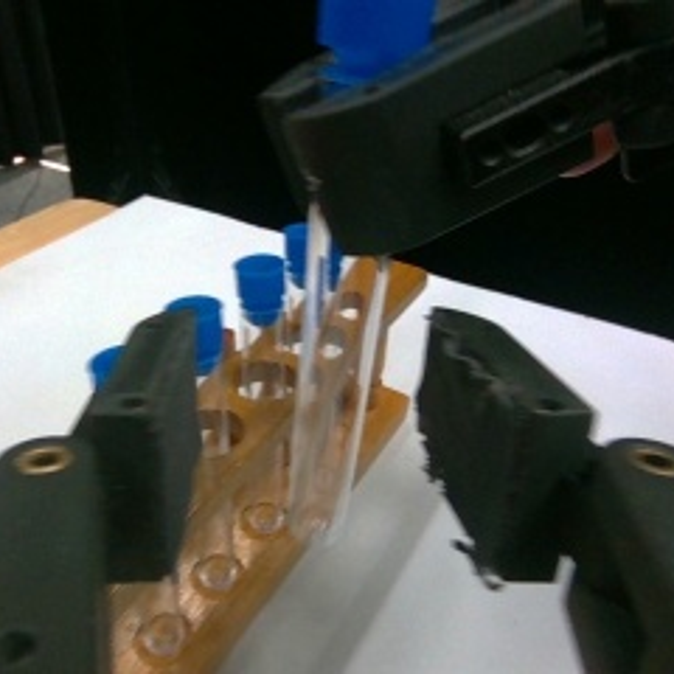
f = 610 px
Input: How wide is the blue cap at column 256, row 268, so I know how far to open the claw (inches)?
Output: About 0.6 inches.
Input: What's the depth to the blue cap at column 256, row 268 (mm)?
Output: About 193 millimetres.
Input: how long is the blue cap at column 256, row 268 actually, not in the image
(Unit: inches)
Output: About 0.9 inches.
